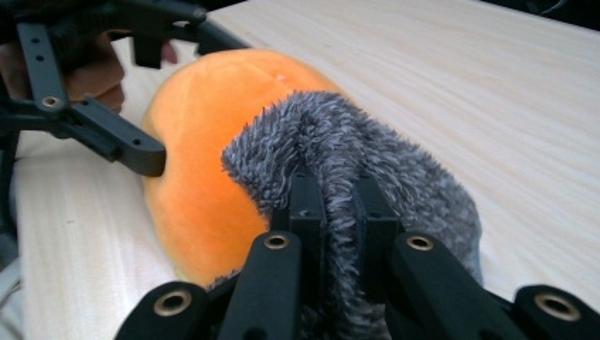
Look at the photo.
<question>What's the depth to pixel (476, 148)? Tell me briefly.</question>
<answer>Depth: 9.7 inches.</answer>
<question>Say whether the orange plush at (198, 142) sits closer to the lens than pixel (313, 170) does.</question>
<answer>nope</answer>
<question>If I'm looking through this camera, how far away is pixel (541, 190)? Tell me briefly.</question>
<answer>8.4 inches or so.</answer>
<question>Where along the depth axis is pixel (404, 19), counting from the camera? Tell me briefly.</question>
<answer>16.9 inches or so.</answer>
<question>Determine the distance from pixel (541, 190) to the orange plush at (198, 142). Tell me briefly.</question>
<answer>Best guess: 9.0 inches.</answer>
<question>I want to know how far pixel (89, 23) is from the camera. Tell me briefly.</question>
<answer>6.7 inches, roughly.</answer>
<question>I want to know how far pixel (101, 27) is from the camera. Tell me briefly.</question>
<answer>About 6.8 inches from the camera.</answer>
